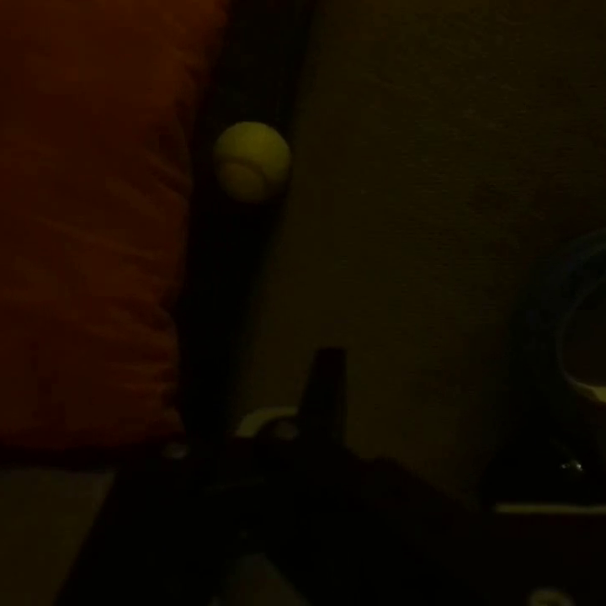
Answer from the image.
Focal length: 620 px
> In the real world, how wide is the yellowish ball near (252, 162)? No need to be exact.
Approximately 6 centimeters.
> Distance of the orange cushion near (18, 211) relative to the yellowish ball near (252, 162)? No need to be exact.
Approximately 16 centimeters.
> Distance of the orange cushion near (18, 211) from the lens? No need to be exact.
Approximately 37 centimeters.
